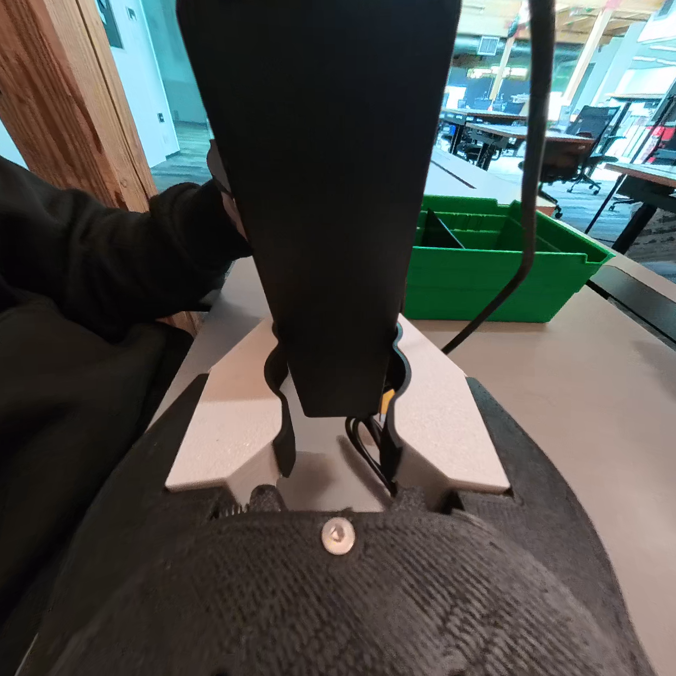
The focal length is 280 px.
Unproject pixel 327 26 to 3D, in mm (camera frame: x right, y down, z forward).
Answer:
(-2, -57, 52)

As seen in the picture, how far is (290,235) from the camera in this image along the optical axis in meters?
0.082

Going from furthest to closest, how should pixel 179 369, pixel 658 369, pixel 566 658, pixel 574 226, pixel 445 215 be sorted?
pixel 574 226
pixel 445 215
pixel 658 369
pixel 179 369
pixel 566 658

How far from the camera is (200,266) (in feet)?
0.924

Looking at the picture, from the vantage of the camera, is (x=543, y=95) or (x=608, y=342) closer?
(x=543, y=95)

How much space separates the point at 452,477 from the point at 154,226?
31.1 centimetres

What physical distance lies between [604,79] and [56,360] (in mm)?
7666

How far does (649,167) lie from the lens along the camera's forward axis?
165.0 centimetres

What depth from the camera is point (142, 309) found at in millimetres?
309

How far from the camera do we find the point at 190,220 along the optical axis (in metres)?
0.255

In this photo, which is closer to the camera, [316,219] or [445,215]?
[316,219]

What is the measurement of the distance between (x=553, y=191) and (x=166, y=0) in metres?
5.914

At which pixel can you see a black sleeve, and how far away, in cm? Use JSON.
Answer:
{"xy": [110, 256], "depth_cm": 27.9}

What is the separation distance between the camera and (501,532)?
0.054 meters

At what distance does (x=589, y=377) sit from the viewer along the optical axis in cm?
31.0

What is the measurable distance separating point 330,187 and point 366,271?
0.090ft

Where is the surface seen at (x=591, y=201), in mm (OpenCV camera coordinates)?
(3466, -1862, 3880)

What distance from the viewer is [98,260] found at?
0.910 ft
